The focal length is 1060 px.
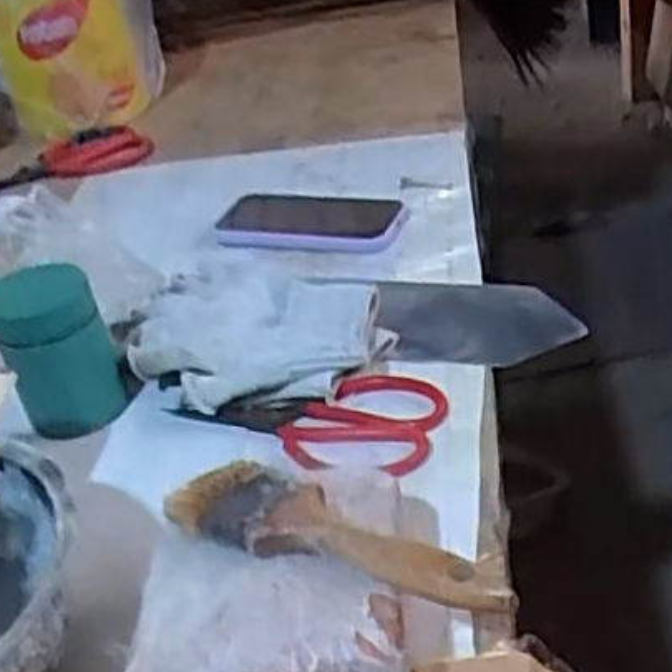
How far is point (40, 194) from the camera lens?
33.11 inches

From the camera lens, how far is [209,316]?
740 mm

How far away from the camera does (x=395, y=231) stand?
869 millimetres

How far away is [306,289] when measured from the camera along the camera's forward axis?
2.508 feet

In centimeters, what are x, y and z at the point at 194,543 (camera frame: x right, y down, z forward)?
(-6.4, 9.6, 48.8)

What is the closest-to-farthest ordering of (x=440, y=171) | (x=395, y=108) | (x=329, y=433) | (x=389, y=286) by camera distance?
1. (x=329, y=433)
2. (x=389, y=286)
3. (x=440, y=171)
4. (x=395, y=108)

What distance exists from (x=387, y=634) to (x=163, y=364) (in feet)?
1.097

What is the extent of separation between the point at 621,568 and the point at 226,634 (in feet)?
4.029

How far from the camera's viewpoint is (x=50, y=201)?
84.2 cm

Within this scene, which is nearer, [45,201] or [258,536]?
[258,536]

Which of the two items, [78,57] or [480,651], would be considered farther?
[78,57]

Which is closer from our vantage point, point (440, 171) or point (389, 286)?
point (389, 286)

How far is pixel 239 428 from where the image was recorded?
0.672 metres

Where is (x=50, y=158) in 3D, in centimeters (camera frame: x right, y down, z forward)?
(-28.7, -17.7, 114.1)

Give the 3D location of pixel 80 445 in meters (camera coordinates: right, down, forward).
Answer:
(-0.164, 0.072, 0.703)

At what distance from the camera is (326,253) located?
85.8cm

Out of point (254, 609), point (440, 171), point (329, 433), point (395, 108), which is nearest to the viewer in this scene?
point (254, 609)

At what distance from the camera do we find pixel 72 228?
0.821 m

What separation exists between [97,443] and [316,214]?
306 mm

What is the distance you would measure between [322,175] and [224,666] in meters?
0.670

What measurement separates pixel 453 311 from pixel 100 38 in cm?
63.6

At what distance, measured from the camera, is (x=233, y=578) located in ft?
1.510

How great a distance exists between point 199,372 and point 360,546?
27.9 centimetres
